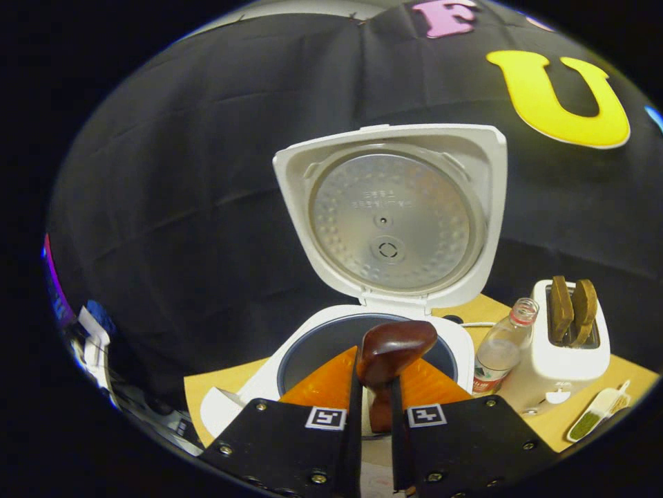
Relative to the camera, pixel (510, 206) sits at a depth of 0.34 m.
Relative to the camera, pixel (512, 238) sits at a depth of 0.36 m.
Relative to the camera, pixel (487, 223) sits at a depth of 0.15 m.
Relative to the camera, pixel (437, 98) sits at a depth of 0.40 m.
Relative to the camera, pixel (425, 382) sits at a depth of 0.08 m.
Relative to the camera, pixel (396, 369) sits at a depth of 0.08 m.
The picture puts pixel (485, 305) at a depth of 0.47 m.
